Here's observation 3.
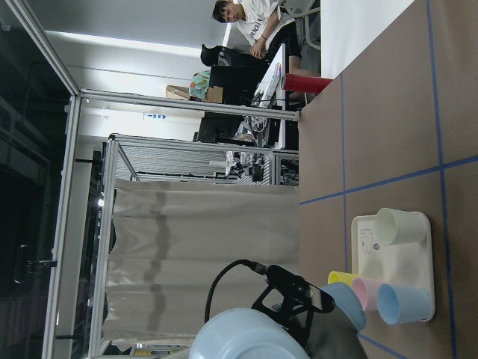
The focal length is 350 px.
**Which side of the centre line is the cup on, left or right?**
right

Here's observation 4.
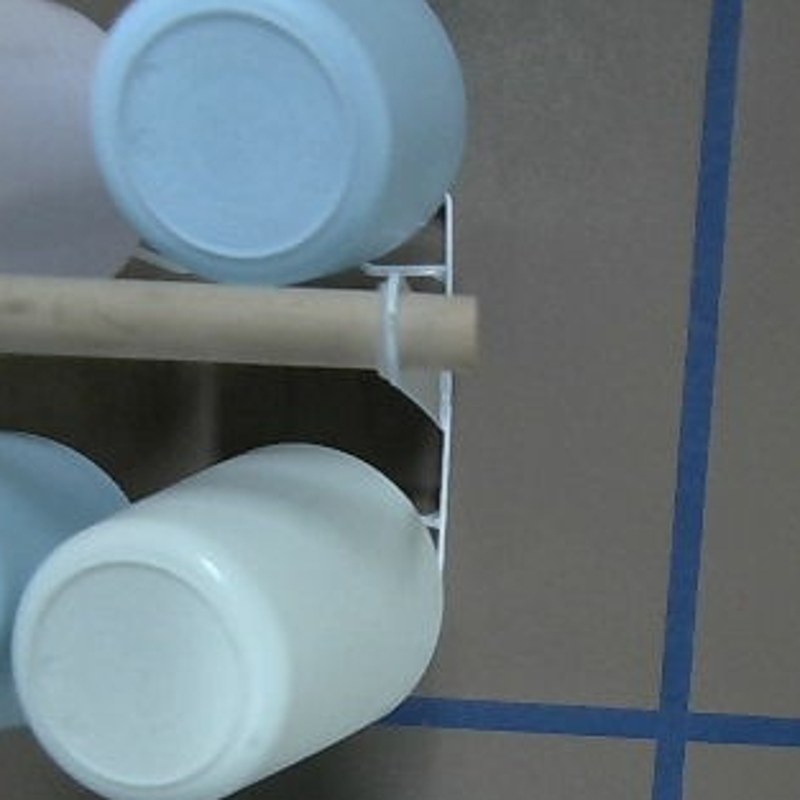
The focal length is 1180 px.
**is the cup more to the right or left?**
left

